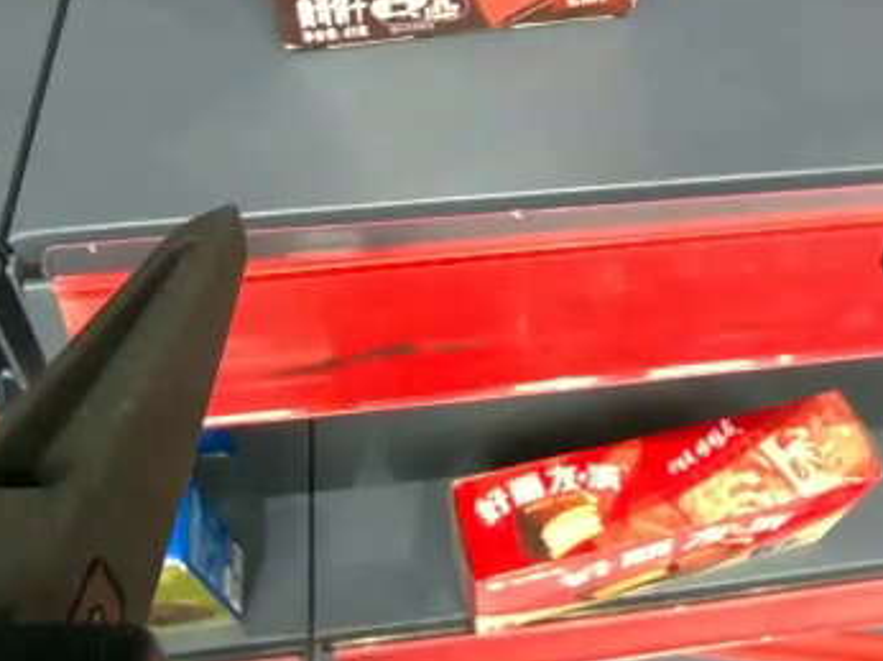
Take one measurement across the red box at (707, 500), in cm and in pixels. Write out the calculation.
Actual size ≈ 24.3 cm
Edge pixels: (465, 557), (879, 460)
Size in the image = √((879 - 465)² + (557 - 460)²) = 425 px
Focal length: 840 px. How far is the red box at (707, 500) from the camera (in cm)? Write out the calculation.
Distance = focal length × actual size / size in the image = 840 × 24.3 / 425 = 48.0 cm
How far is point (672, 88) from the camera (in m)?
0.207
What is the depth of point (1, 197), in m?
0.186
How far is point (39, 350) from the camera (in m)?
0.192
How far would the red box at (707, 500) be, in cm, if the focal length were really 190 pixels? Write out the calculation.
Distance = focal length × actual size / size in the image = 190 × 24.3 / 425 = 10.9 cm
